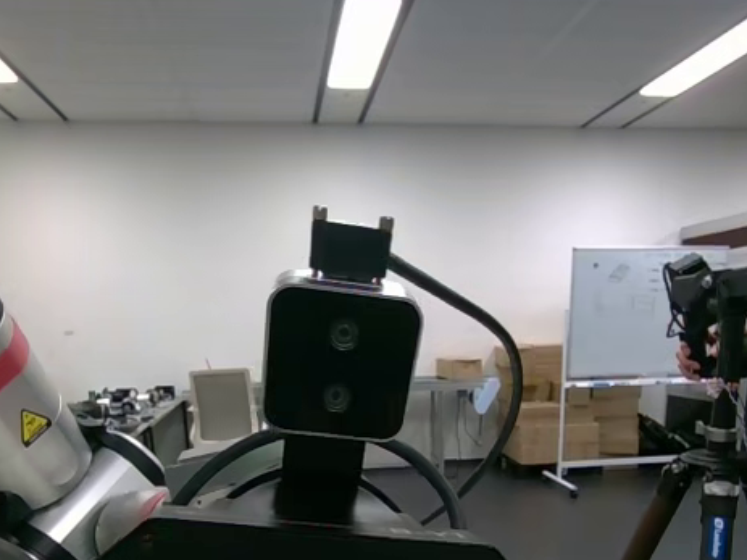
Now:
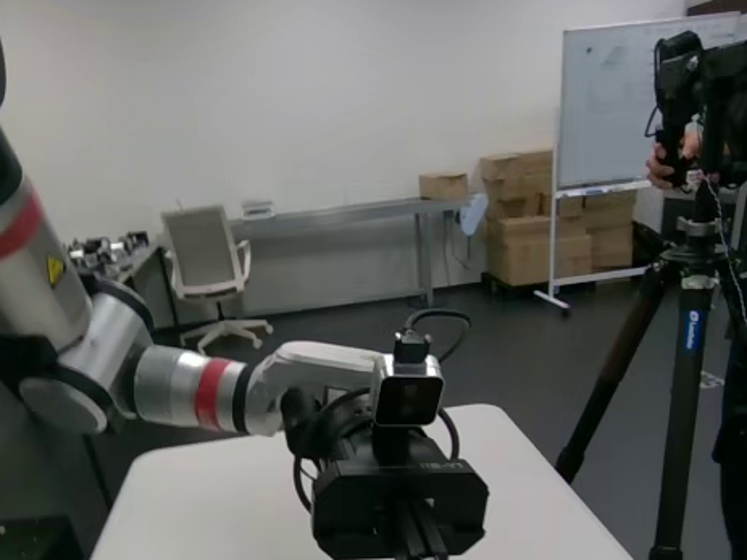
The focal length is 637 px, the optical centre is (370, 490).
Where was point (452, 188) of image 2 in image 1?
[467, 370]
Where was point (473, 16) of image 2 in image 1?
[492, 231]
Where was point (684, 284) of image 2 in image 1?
[707, 489]
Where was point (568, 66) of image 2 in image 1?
[577, 277]
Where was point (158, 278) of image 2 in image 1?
[179, 429]
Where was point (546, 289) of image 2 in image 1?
[554, 470]
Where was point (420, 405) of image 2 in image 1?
moved
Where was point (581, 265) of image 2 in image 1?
[589, 450]
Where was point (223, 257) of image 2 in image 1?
[243, 416]
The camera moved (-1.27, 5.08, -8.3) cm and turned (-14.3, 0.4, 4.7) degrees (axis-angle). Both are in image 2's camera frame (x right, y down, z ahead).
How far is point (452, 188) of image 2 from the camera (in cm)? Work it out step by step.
Same point in image 1: (467, 370)
Lens distortion: small
Corrected for the turn = (467, 370) rotated by (14.3, -0.4, -4.7) degrees = (453, 185)
Shift in y = 185 − 188 = -3 px, too small to triangulate
Depth by eye ≈ 431.9 cm
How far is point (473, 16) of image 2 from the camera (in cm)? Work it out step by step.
Same point in image 1: (492, 231)
Lens distortion: too large to triangulate
Depth by eye ≈ 408.8 cm
